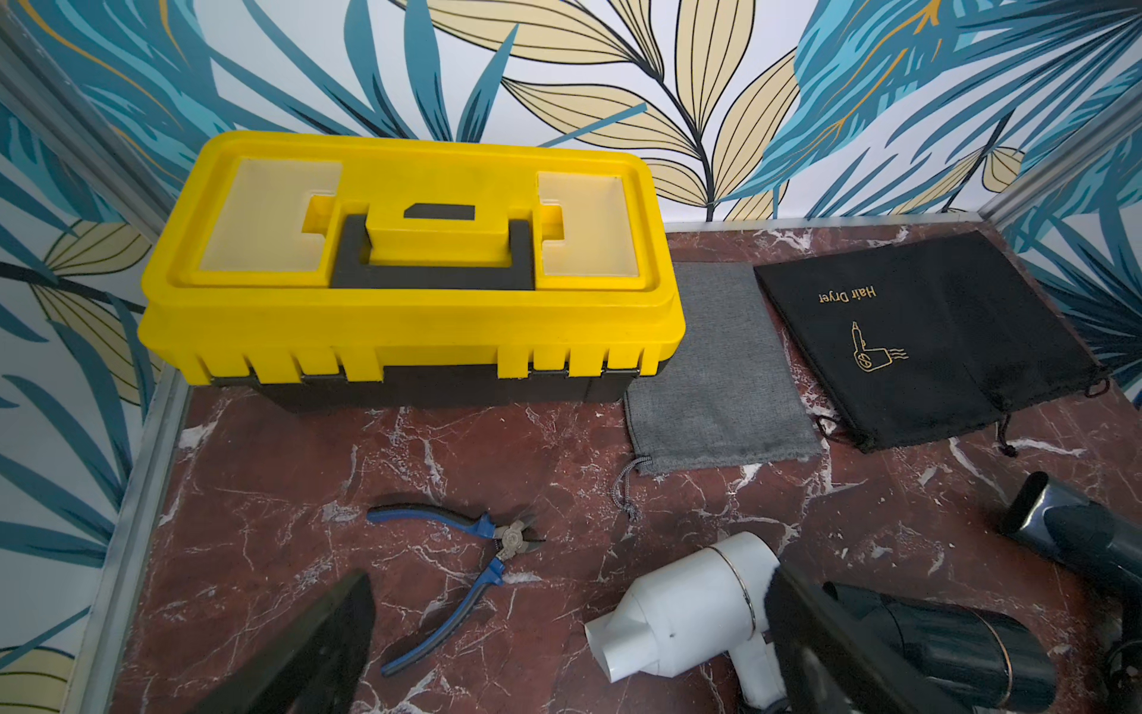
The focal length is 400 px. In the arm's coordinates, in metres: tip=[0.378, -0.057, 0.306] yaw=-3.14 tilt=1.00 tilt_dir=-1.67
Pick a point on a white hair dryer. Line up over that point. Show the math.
White hair dryer: pixel (686, 612)
Where the gripper would land: (516, 597)
Gap right in the image ≈ 0.110 m
Gap up in the image ≈ -0.009 m
Image right, in the arm's axes = (cos(yaw), sin(yaw)) = (cos(-3.14), sin(-3.14)) = (-1.000, -0.002)
Image up, in the arm's axes = (-sin(yaw), cos(yaw)) = (0.002, -1.000)
Move = gap right × image right + gap up × image up = 0.110 × (-1.000, -0.002) + (-0.009) × (0.002, -1.000) = (-0.110, 0.009) m
New position = tip + move = (0.378, -0.057) + (-0.110, 0.009) = (0.268, -0.048) m
Distance to move = √((-0.110)² + 0.009²) = 0.110 m
Lined up to begin with (within 0.02 m)? 0.110 ≥ 0.02, so no
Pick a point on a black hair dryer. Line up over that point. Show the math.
Black hair dryer: pixel (946, 642)
Where the gripper would land: (516, 597)
Gap right in the image ≈ 0.340 m
Gap up in the image ≈ -0.031 m
Image right, in the arm's axes = (cos(yaw), sin(yaw)) = (cos(-3.14), sin(-3.14)) = (-1.000, -0.002)
Image up, in the arm's axes = (-sin(yaw), cos(yaw)) = (0.002, -1.000)
Move = gap right × image right + gap up × image up = 0.340 × (-1.000, -0.002) + (-0.031) × (0.002, -1.000) = (-0.340, 0.030) m
New position = tip + move = (0.378, -0.057) + (-0.340, 0.030) = (0.038, -0.027) m
Distance to move = √((-0.340)² + 0.030²) = 0.341 m
Lined up to begin with (within 0.02 m)? 0.341 ≥ 0.02, so no
